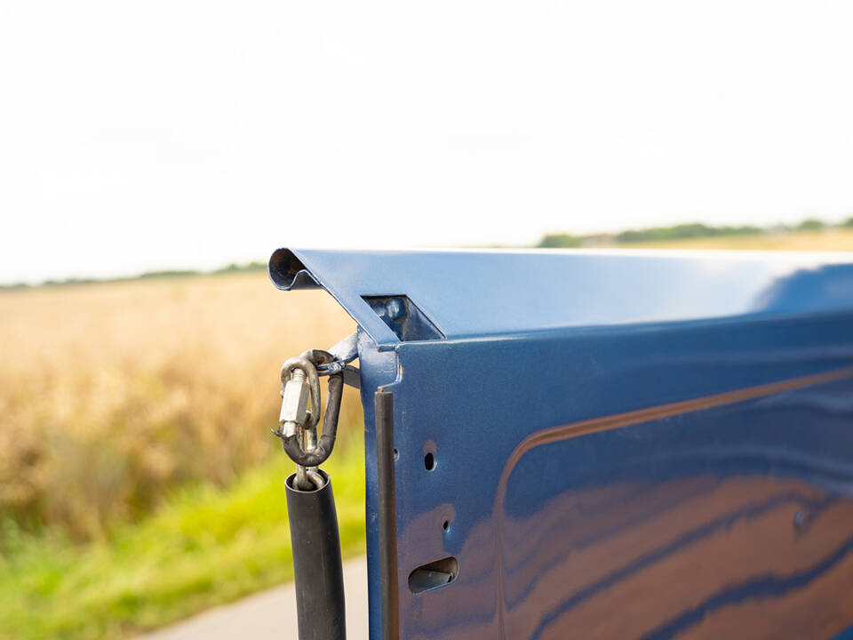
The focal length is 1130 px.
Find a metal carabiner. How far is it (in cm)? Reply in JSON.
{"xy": [312, 416], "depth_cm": 56.7}
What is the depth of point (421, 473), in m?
0.557
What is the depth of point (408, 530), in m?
0.553
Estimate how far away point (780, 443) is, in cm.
74.8
